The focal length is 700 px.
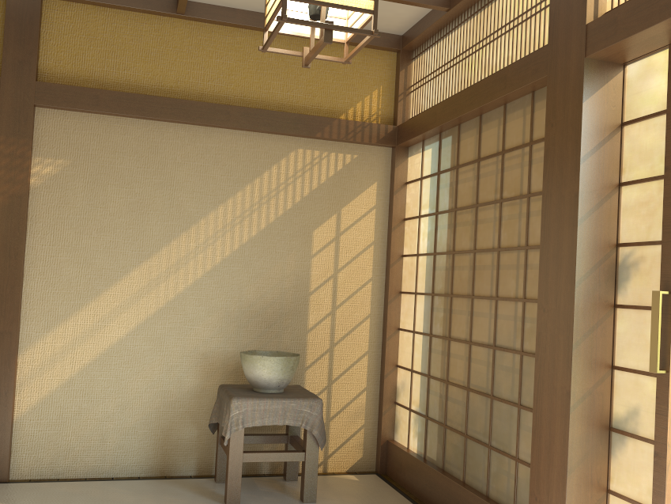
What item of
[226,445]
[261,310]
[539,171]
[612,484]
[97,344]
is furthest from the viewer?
[261,310]

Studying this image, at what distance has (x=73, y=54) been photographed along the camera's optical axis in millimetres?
4296

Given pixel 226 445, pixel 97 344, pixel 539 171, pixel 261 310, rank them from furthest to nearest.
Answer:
pixel 261 310 > pixel 97 344 > pixel 226 445 > pixel 539 171

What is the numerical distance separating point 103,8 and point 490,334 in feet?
10.0

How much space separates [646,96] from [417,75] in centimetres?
216

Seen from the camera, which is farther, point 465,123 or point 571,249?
point 465,123

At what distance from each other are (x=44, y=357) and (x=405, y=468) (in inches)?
91.5

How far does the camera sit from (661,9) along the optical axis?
248 centimetres

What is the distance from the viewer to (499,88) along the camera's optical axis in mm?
3522

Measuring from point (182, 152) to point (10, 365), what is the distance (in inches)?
64.7

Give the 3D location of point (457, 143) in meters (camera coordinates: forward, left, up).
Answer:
(4.13, -0.71, 0.64)

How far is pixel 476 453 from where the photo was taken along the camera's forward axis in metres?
3.67

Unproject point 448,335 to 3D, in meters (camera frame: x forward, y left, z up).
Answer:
(4.06, -0.65, -0.48)

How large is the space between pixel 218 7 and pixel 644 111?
279cm

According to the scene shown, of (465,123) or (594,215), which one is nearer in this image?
(594,215)

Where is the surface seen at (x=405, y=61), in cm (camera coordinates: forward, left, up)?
(486, -48, 131)

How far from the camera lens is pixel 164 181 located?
14.5 ft

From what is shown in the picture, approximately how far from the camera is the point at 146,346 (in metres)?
4.37

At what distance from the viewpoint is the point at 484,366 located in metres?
3.65

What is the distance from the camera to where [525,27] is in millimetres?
3500

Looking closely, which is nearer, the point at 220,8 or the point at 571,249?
the point at 571,249

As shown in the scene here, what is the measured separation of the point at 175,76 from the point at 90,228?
3.61 feet

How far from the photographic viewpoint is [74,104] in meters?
4.22
